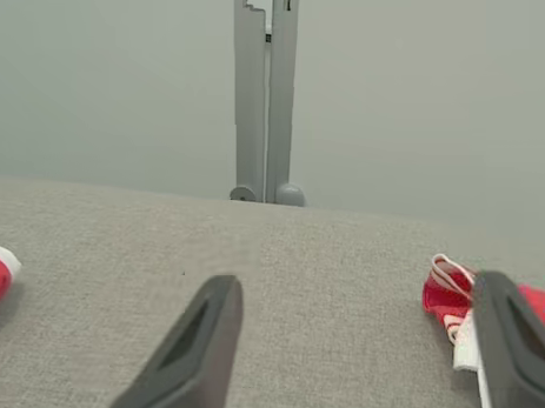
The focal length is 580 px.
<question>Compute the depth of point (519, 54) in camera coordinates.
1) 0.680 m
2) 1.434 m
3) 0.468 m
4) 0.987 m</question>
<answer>1) 0.680 m</answer>
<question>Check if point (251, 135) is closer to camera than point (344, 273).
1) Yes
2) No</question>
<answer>2) No</answer>
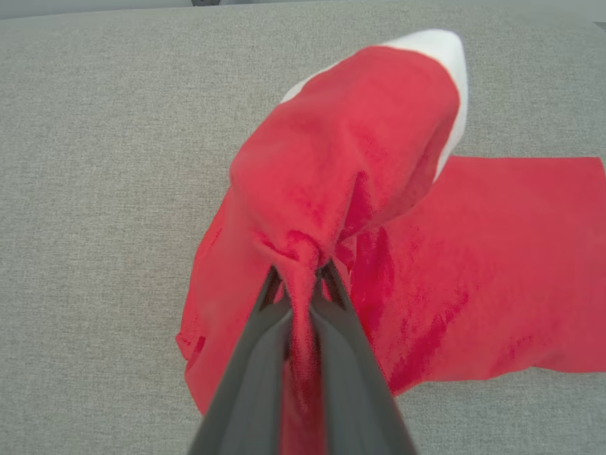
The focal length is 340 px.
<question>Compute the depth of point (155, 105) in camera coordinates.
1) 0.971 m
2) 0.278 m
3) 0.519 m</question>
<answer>2) 0.278 m</answer>
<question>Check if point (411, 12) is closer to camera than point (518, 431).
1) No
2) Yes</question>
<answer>1) No</answer>
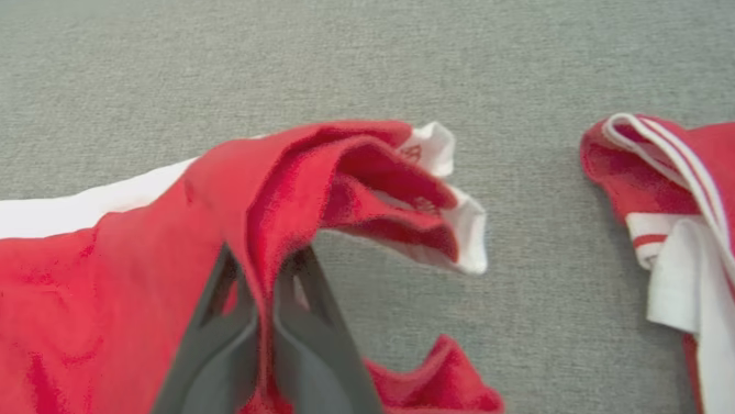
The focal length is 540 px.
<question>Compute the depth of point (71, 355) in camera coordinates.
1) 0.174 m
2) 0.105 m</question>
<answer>1) 0.174 m</answer>
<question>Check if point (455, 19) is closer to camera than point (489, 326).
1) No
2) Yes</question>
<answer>1) No</answer>
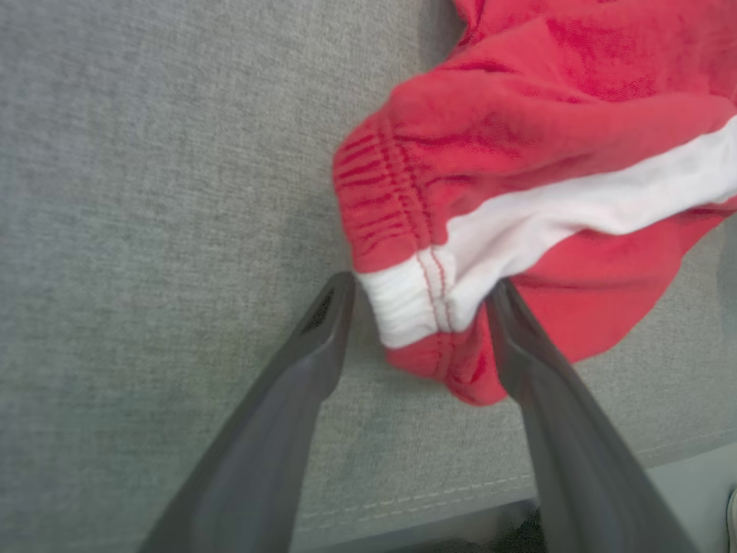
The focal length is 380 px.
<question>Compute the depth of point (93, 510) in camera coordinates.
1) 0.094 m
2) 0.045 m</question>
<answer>1) 0.094 m</answer>
